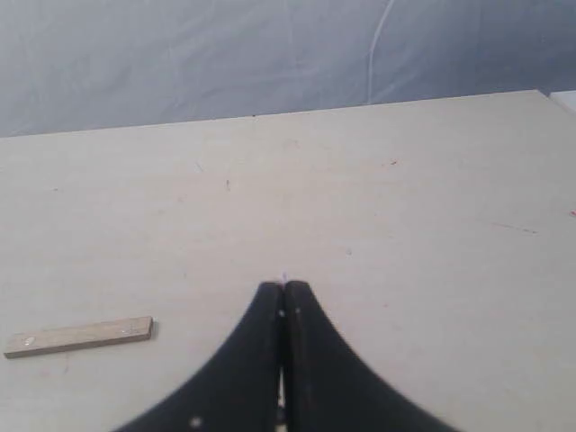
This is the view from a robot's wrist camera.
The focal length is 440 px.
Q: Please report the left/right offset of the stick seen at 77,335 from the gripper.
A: It's 16.2 centimetres left.
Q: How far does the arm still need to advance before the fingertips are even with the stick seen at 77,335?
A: I'd say 19.4 centimetres.
